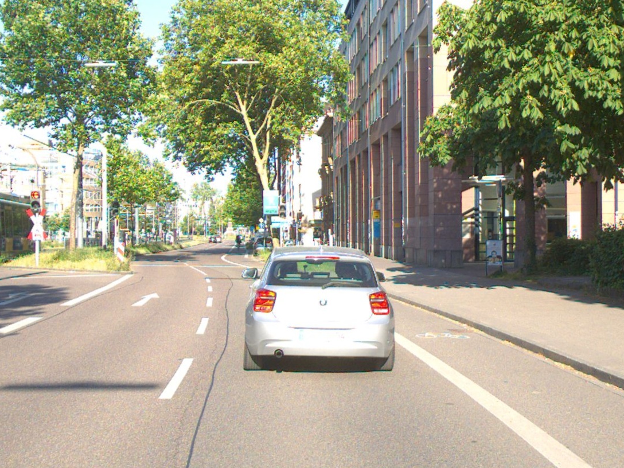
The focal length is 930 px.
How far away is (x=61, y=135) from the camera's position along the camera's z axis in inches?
1702

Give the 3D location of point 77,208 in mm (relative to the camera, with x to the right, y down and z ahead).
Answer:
(-11197, -1170, 44671)

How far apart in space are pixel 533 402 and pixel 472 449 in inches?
87.9

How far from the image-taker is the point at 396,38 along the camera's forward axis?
52363mm

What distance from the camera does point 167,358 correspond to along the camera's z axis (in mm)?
11928

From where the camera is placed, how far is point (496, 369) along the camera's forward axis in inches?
439

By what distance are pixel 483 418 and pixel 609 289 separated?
44.6ft

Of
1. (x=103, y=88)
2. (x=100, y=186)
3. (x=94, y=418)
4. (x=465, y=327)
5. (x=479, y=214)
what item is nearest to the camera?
(x=94, y=418)

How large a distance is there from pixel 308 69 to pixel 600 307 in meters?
43.9

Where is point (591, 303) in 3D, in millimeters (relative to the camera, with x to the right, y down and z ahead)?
(5689, 1358, 18660)

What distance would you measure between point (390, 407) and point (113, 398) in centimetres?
264

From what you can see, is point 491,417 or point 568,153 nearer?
point 491,417

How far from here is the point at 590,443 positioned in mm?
7005

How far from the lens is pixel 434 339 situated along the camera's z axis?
1443 centimetres

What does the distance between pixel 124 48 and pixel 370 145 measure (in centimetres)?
2490

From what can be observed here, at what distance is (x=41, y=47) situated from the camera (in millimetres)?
42426

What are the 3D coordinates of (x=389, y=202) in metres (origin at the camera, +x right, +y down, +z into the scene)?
(4.86, -1.87, 57.69)

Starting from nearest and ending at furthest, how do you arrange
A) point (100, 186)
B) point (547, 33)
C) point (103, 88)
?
point (547, 33), point (103, 88), point (100, 186)

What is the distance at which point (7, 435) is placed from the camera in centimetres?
735

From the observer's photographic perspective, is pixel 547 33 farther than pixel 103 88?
No

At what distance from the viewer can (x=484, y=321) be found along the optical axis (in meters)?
16.5

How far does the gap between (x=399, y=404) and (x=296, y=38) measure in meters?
50.6

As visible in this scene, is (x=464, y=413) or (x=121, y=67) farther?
(x=121, y=67)
